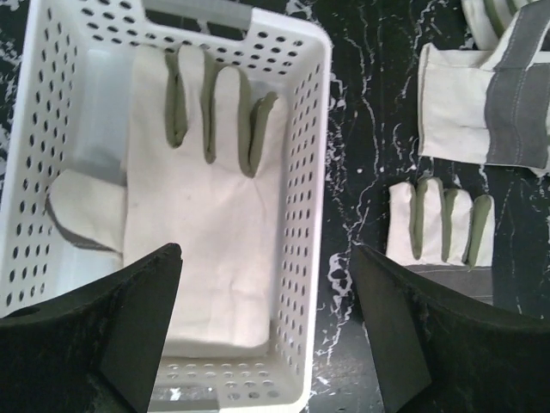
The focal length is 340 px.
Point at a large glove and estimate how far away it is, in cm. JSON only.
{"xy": [203, 193], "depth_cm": 29.6}
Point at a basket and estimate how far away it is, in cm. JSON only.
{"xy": [73, 94], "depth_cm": 27.7}
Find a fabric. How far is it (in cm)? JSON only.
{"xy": [484, 102], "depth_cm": 39.1}
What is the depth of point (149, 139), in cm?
27.7
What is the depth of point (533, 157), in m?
0.39
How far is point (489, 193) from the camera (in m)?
0.39
